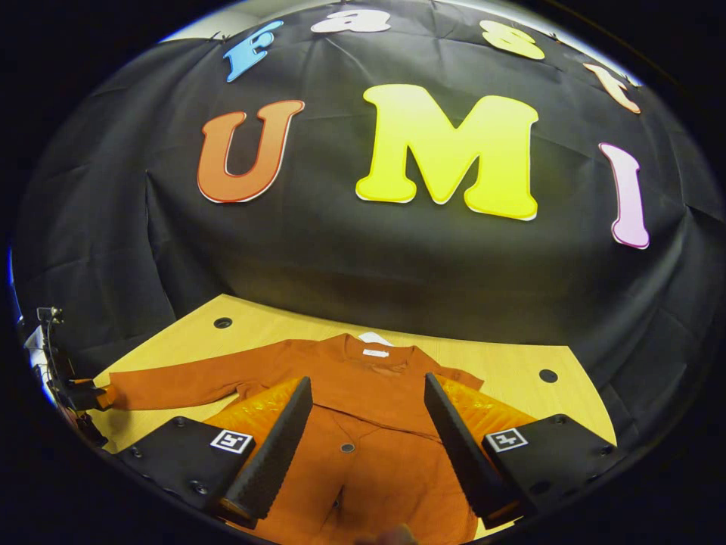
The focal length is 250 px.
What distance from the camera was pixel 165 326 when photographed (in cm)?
59.3

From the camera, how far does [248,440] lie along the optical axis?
0.204 ft

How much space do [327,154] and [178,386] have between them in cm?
63.3

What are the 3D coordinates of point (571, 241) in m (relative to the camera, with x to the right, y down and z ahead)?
(0.467, -0.085, 0.393)

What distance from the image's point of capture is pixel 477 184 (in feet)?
1.33

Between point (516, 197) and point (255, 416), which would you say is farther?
point (516, 197)

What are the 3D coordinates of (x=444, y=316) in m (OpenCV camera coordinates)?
(0.194, 0.119, 0.549)

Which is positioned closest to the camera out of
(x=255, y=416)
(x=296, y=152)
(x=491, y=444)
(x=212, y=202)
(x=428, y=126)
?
(x=491, y=444)

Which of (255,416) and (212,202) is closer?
(255,416)

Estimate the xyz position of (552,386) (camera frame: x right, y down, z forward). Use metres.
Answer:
(0.428, 0.290, 0.365)

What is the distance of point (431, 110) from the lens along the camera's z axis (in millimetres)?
378

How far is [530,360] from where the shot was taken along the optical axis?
471 millimetres

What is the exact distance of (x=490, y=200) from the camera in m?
0.41

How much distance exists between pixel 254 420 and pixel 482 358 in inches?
21.74

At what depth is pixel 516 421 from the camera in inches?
2.84

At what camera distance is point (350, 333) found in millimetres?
592

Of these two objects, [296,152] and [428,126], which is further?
[296,152]

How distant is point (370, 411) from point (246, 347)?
33.9cm

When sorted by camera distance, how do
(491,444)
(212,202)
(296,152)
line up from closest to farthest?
1. (491,444)
2. (296,152)
3. (212,202)

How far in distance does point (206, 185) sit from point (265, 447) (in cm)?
69.2

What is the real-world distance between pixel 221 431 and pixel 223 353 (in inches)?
19.36

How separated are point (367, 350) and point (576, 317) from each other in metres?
0.58

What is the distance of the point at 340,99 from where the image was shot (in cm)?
40.8
